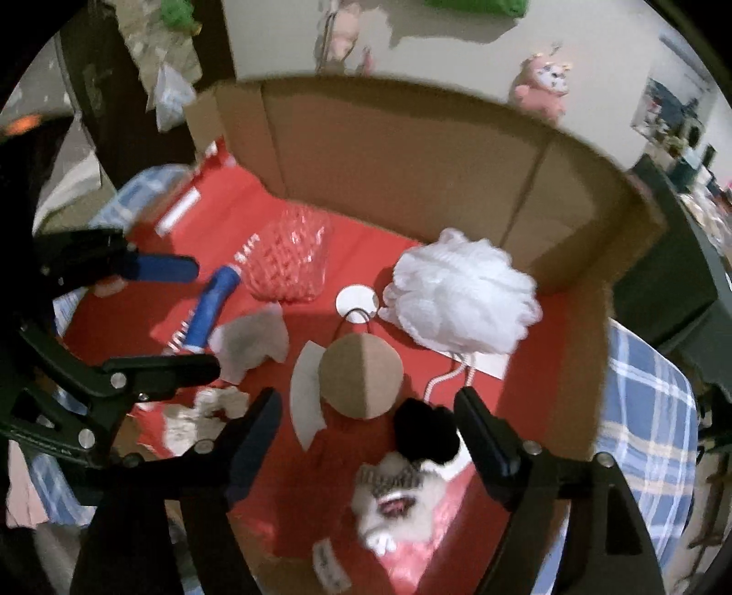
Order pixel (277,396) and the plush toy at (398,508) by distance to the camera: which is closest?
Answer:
Pixel (277,396)
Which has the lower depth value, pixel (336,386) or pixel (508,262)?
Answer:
Pixel (508,262)
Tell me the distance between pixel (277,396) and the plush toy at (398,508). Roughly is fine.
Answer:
99 mm
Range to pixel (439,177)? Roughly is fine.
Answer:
171 mm
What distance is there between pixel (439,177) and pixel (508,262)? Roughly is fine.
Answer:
77 mm
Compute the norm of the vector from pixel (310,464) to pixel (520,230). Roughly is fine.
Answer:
208 mm
